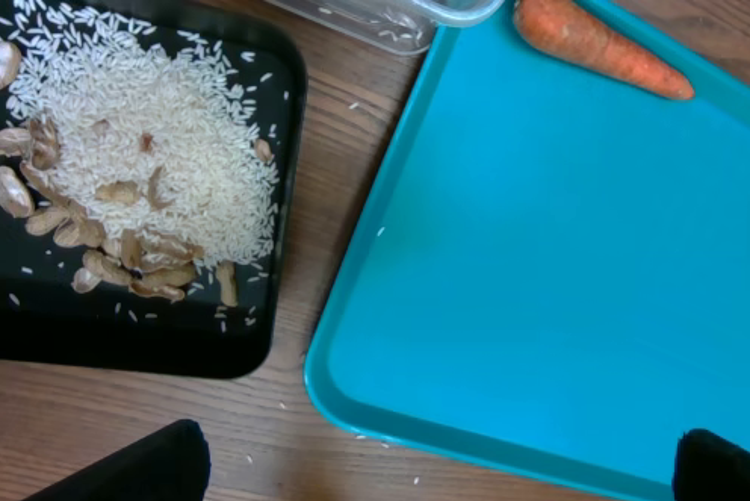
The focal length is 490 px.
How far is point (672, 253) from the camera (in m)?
0.345
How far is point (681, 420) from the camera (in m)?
0.395
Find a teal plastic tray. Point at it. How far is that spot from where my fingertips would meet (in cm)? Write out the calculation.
Where the fingertips would meet: at (437, 448), depth ~ 9.5 cm
Teal plastic tray: at (634, 258), depth ~ 34.0 cm
Forward = object depth - fingertip depth = 34.0 - 9.5 = 24.5 cm
Right of the fingertips ~ 13.4 cm
Down from the fingertips ~ -4.5 cm
Straight-line distance = sqrt(forward**2 + right**2 + down**2) = sqrt(24.5**2 + 13.4**2 + (-4.5)**2) = 28.3 cm
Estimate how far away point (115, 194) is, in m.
0.258
